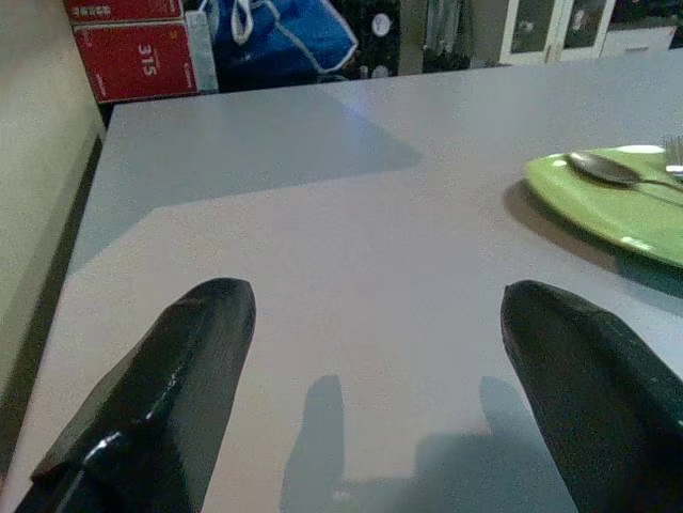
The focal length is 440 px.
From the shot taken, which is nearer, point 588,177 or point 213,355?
point 213,355

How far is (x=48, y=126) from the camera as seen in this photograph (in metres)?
0.422

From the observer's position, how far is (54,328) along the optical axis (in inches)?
9.30

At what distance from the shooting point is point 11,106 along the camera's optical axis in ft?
1.131

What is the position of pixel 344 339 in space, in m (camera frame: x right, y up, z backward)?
(-0.002, -0.041, -0.222)

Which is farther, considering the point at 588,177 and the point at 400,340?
the point at 588,177

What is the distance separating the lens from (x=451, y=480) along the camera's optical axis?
0.160 metres

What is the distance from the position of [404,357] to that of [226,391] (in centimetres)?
13.9

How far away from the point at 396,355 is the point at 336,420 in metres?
0.046

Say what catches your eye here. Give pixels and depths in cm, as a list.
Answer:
- metal spoon (608, 170): 36.5 cm
- lime-green plate (619, 204): 32.4 cm

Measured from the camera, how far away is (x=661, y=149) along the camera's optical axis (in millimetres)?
401

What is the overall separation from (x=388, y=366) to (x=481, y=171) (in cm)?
24.8

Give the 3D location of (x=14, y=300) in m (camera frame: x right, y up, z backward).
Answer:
(-0.215, -0.027, -0.278)

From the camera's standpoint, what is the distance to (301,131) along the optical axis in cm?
50.9

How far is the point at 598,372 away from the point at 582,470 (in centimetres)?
1.8

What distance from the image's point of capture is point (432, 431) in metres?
0.177

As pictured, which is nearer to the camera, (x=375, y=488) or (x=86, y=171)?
(x=375, y=488)

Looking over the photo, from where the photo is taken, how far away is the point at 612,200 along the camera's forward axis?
1.078 ft
